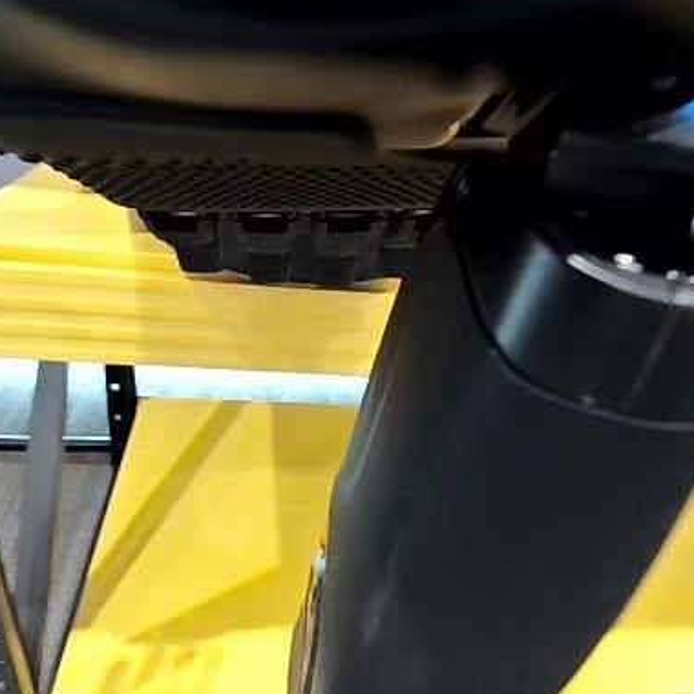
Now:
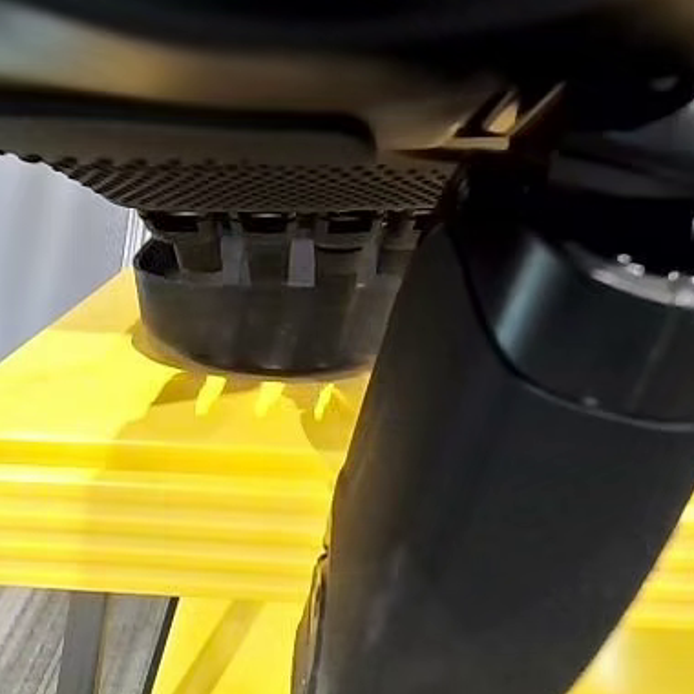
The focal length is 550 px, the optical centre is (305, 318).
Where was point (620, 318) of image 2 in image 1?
on the gripper
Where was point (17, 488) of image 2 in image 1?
[23, 276]
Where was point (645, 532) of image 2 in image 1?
on the gripper
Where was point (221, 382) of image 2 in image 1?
hidden
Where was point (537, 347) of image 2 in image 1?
on the gripper
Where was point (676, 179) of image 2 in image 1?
on the gripper
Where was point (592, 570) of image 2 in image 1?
on the gripper
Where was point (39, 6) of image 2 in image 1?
on the gripper
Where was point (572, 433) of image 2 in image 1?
on the gripper
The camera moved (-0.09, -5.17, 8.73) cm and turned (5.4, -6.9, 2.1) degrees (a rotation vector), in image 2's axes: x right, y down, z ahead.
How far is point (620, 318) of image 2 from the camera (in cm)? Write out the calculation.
In image 1: it moves with the camera, so can't triangulate
Depth ≈ 5.8 cm
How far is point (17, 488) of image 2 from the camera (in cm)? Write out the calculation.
In image 1: (23, 276)
Lens distortion: small
With the camera's turn undone = (23, 276) rotated by (-5.4, 6.9, -2.1) degrees = (102, 337)
Shift in y = 337 − 488 = -151 px
Pixels from centre = 337 − 318 = 19 px
Depth = (focal length × move down − pixels from centre × move ahead) ÷ shift = (550 × (-5.17) − 19 × 8.73) ÷ (-151) = (-2843.5 − 165.87) ÷ (-151) = -3009.37 ÷ (-151) = 19.9 cm
